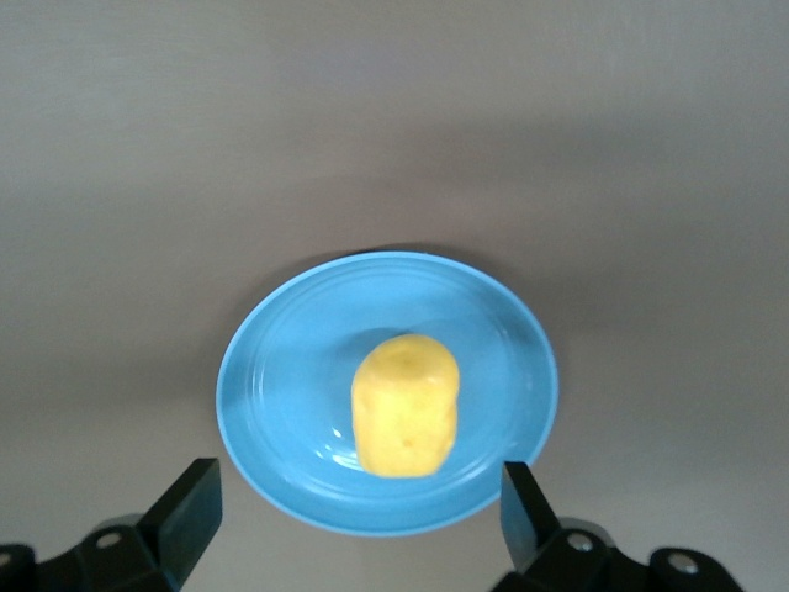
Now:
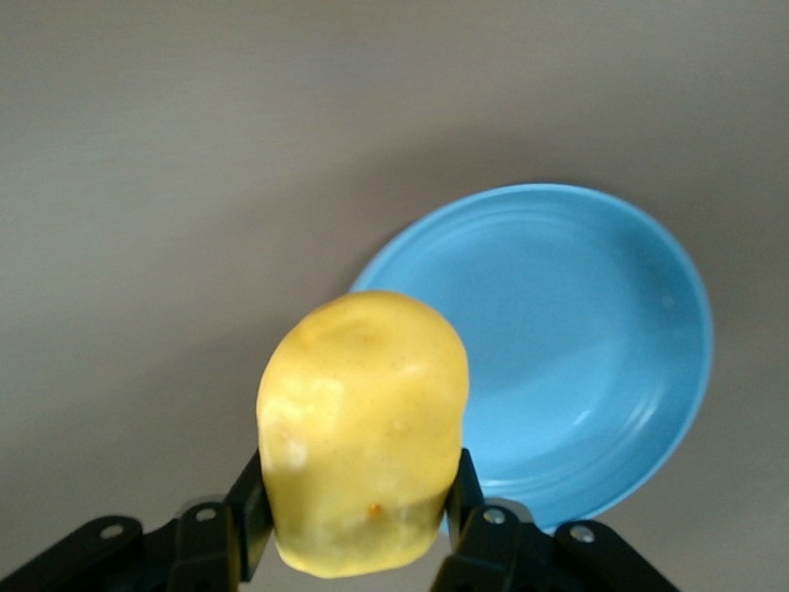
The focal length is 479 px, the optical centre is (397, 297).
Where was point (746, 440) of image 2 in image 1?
[569, 494]
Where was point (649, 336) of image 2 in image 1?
[507, 397]
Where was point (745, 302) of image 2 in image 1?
[595, 386]
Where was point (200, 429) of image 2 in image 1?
[89, 386]
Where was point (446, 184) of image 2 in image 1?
[360, 228]
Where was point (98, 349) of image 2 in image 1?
[0, 295]
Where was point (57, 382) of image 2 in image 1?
out of view
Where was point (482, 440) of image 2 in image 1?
[345, 450]
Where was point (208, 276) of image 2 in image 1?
[122, 255]
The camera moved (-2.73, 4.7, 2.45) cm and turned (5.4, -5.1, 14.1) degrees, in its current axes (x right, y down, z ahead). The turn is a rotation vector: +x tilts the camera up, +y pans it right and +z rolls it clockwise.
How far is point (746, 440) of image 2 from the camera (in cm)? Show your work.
In image 1: (569, 494)
Lens distortion: small
Corrected for the turn = (569, 494) rotated by (-5.4, 5.1, -14.1) degrees = (680, 500)
Parallax in x = 680 - 746 = -66 px
Pixels from centre = 680 - 397 = 283 px
Depth = (focal length * move right - pixels from centre * move ahead) / parallax = (479 * (-2.73) - 283 * 2.45) / (-66) = (-1307.67 - 693.35) / (-66) = -2001.02 / (-66) = 30.3 cm
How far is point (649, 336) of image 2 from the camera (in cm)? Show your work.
In image 1: (507, 397)
Lens distortion: small
Corrected for the turn = (507, 397) rotated by (-5.4, 5.1, -14.1) degrees = (584, 411)
Parallax in y = 411 - 336 = 75 px
Pixels from centre = 411 - 297 = 114 px
Depth = (focal length * move down - pixels from centre * move ahead) / parallax = (479 * 4.7 - 114 * 2.45) / 75 = (2251.3 - 279.3) / 75 = 1972 / 75 = 26.3 cm
